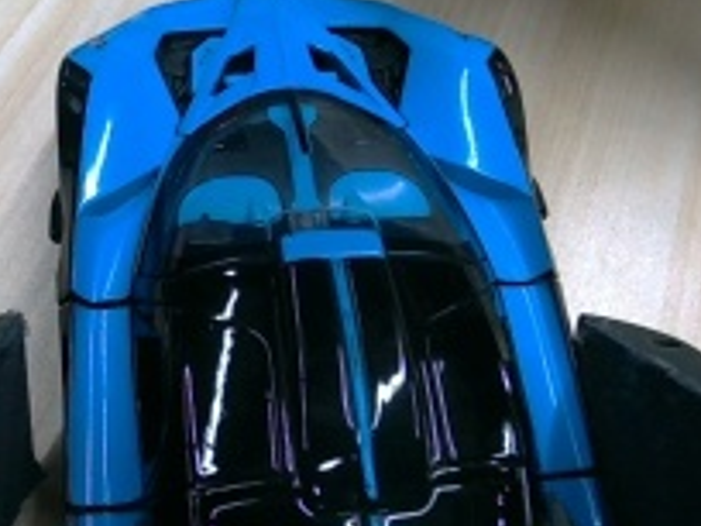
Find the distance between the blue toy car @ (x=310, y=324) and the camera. The camera is 2.8 in from the blue toy car @ (x=310, y=324).
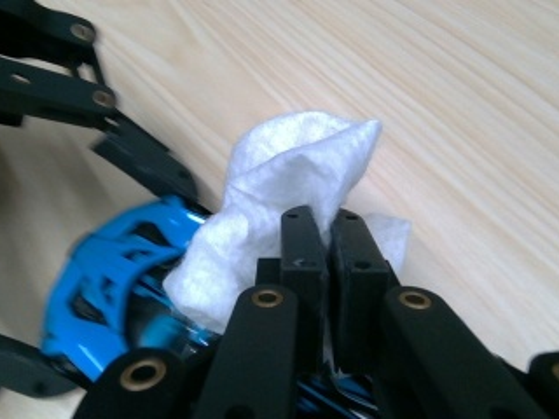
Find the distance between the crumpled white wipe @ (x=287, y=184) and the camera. The camera is 3.5 in from the crumpled white wipe @ (x=287, y=184).
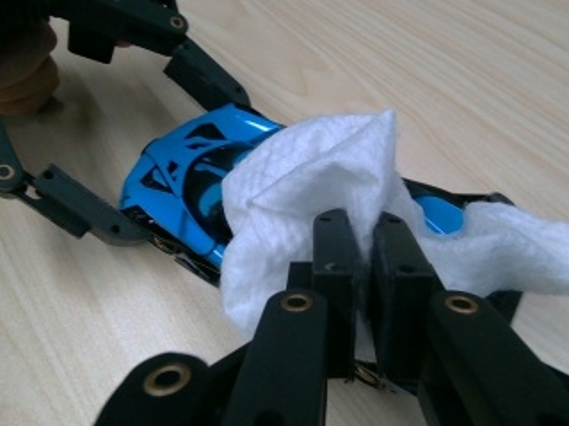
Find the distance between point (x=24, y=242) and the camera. The camera is 6.7 in from point (x=24, y=242).
